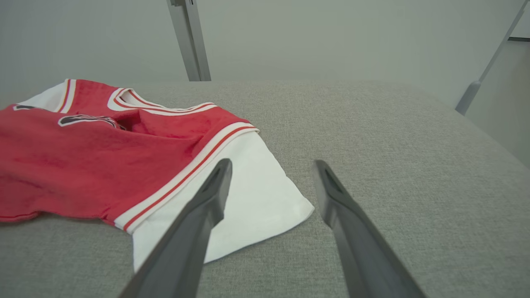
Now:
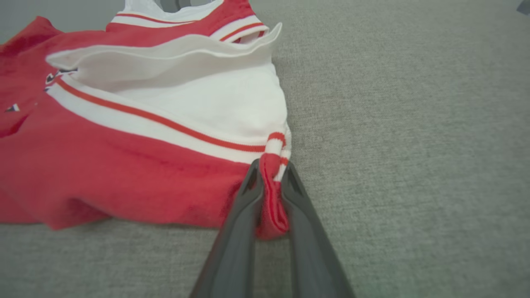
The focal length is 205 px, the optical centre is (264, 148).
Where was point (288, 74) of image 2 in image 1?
[280, 141]
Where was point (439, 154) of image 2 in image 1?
[359, 196]
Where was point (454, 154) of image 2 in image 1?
[367, 196]
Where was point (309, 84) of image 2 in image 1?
[292, 149]
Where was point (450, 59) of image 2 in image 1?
[379, 140]
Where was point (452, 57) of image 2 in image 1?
[380, 139]
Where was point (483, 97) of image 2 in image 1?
[393, 165]
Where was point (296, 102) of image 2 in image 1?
[283, 159]
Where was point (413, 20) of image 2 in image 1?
[363, 110]
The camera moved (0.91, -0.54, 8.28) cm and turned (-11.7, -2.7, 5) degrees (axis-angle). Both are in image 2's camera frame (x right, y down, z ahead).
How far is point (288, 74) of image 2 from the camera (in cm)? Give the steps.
In image 1: (280, 141)
Lens distortion: small
With the camera's turn undone = (280, 141) rotated by (11.7, 2.7, -5) degrees = (288, 96)
Disparity in y = 96 − 74 = 22 px
Pixels from centre = 96 − 148 = -52 px
Depth = (focal length × move down − pixels from centre × move ahead) / disparity = (205 × (-0.54) − (-52) × 8.28) / 22 = (-110.7 − (-430.56)) / 22 = 319.86 / 22 = 14.5 cm
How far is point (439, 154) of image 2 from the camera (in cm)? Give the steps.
In image 1: (359, 196)
Lens distortion: small
With the camera's turn undone = (359, 196) rotated by (11.7, 2.7, -5) degrees = (371, 145)
Disparity in x = 371 − 439 = -68 px
Pixels from centre = 371 − 264 = 107 px
Depth = (focal length × move right − pixels from centre × move ahead) / disparity = (205 × 0.91 − 107 × 8.28) / (-68) = (186.55 − 885.96) / (-68) = -699.41 / (-68) = 10.3 cm
